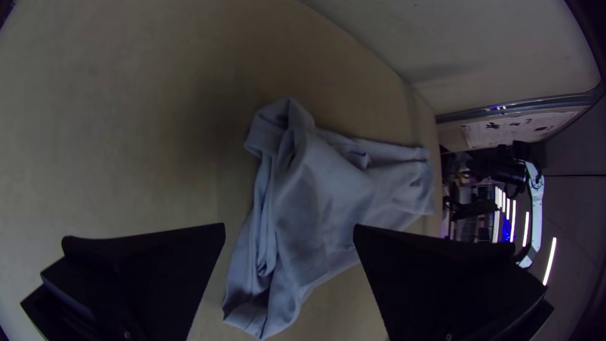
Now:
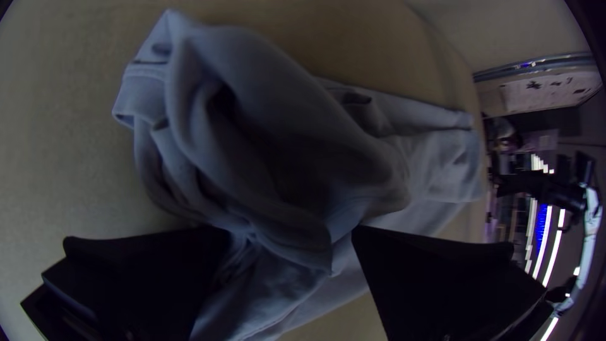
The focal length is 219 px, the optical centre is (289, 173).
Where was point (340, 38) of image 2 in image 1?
[350, 109]
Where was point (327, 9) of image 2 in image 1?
[345, 89]
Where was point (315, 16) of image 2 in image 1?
[340, 95]
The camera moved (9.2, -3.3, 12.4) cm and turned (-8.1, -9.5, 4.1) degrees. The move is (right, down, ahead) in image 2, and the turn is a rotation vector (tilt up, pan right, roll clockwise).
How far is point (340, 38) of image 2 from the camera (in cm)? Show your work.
Same point in image 1: (350, 109)
Lens distortion: too large to triangulate
Estimated depth ~ 15.9 cm
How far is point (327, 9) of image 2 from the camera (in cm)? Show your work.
Same point in image 1: (345, 89)
Lens distortion: too large to triangulate
Estimated depth ~ 15.3 cm
